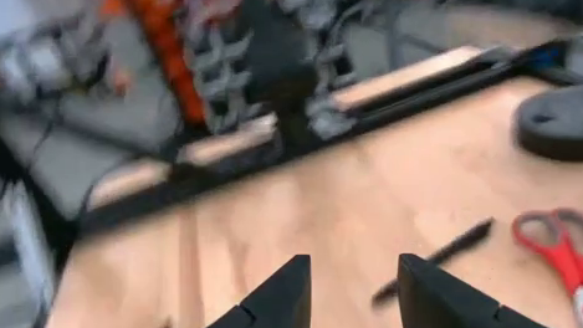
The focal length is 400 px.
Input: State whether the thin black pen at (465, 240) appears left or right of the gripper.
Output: Right
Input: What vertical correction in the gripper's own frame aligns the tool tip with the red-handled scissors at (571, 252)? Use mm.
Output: 100 mm down
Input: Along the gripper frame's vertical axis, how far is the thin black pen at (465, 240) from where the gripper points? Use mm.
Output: 112 mm down
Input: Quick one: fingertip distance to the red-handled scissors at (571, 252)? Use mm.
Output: 303 mm
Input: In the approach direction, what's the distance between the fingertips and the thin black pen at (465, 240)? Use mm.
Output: 248 mm
